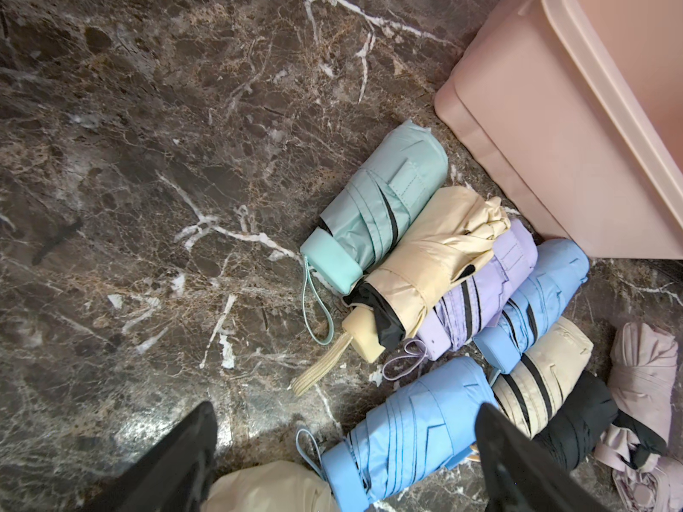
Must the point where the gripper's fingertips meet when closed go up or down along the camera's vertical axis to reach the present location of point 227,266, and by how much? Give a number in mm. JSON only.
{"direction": "up", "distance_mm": 42}

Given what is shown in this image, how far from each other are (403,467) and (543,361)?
7.35 inches

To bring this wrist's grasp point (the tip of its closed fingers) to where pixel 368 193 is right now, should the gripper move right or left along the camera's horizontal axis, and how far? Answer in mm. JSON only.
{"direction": "right", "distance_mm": 21}

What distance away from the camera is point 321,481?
213 millimetres

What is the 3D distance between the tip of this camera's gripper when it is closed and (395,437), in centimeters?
17.5

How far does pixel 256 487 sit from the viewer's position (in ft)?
0.657

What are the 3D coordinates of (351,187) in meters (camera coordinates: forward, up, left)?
(0.235, 0.053, -0.009)

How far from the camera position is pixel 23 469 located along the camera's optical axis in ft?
0.595

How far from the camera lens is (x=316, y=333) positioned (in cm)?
25.2

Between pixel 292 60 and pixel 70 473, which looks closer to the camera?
pixel 70 473

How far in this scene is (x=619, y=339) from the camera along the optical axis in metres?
0.379

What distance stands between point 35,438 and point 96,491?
5.0cm

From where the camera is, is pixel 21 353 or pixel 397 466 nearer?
pixel 21 353

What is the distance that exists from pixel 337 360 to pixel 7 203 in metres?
0.243

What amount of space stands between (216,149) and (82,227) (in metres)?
0.104

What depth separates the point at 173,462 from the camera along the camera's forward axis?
0.068 m

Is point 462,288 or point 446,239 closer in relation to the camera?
point 446,239

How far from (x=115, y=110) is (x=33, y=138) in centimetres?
5.1

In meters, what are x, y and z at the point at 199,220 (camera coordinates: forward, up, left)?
(0.224, 0.026, 0.110)

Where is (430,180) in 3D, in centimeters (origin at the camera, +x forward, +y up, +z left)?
(25.5, 6.3, -8.0)

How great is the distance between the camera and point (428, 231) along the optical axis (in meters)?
0.243

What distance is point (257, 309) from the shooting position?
236mm

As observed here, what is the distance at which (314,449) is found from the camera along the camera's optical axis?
24.7 centimetres

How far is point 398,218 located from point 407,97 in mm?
138

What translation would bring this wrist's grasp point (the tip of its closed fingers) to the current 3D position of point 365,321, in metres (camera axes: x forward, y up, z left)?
(0.125, 0.003, -0.017)
